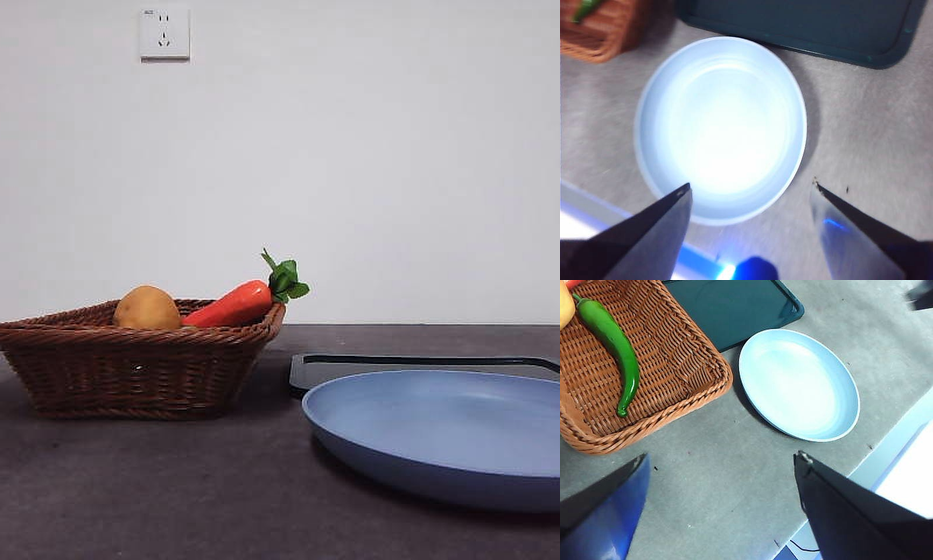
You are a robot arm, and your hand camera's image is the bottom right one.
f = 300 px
is it lined up with the dark tray seen at (735, 300) within 3 centimetres or not
Return a boolean. False
Report the pepper seen at (612, 340)'s offset above or below the gripper's aim line in the end effector's frame. Measure in centimetres. Spell it out. One centimetre up
hmm, the pepper seen at (612, 340)... left of my hand or right? Left
If the hand keeps moving straight where it points, how far until the fingertips are level with the pepper seen at (612, 340) (centimetres)? Spell it out. Twenty-five centimetres
